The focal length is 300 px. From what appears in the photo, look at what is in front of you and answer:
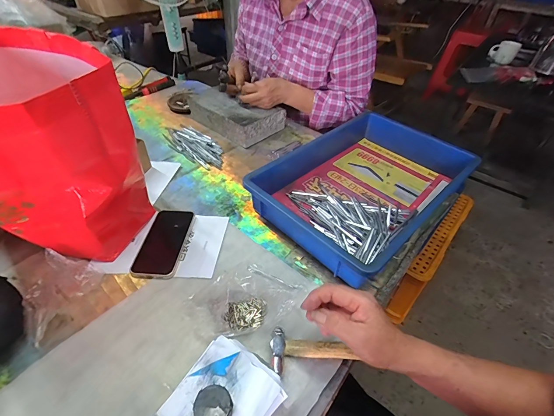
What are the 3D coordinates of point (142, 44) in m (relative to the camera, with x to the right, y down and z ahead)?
(-0.787, -0.959, 1.750)

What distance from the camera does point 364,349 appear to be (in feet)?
0.96

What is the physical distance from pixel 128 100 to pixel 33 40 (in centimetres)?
52.3

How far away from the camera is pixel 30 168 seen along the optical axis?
0.36m

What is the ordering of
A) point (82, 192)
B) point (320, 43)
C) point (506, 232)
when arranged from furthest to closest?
1. point (506, 232)
2. point (320, 43)
3. point (82, 192)

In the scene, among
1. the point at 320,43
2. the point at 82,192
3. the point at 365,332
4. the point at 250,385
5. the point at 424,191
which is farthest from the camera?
the point at 320,43

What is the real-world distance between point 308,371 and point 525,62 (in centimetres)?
129.5

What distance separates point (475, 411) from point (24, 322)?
1.856ft

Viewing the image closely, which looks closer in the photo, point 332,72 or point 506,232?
point 332,72

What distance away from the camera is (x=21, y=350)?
1.284 ft

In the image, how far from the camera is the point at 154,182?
646 millimetres

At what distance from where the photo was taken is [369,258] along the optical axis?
1.637 feet

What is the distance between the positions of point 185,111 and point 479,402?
87.3cm

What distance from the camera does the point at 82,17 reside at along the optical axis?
1.22 metres

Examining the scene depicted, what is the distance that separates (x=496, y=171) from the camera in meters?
1.30

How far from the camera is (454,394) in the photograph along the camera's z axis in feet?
1.00

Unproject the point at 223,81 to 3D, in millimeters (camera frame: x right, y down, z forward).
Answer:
(-136, -322, 761)

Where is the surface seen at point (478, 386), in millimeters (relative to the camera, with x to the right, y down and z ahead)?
(200, 176, 295)

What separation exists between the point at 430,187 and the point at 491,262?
707 mm

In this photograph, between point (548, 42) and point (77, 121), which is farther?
point (548, 42)

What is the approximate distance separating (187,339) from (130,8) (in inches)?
53.03

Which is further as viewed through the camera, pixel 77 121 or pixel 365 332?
pixel 77 121

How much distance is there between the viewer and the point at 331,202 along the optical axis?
1.926 feet
